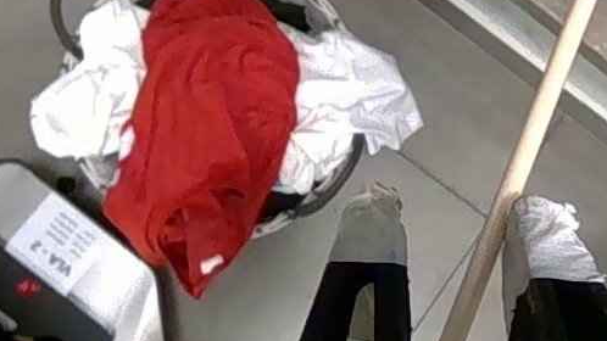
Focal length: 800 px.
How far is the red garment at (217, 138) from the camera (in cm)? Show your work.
Real size ≈ 19.5 cm
Edge pixels: (131, 119), (283, 154)
Size in pixels = √((283 − 131)² + (154 − 119)²) = 156 px
Depth = focal length × real size ÷ size in pixels = 800 × 19.5 ÷ 156 = 100.0 cm
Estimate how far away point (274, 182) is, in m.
1.038
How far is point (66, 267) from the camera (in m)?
1.107
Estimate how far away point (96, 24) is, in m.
1.026
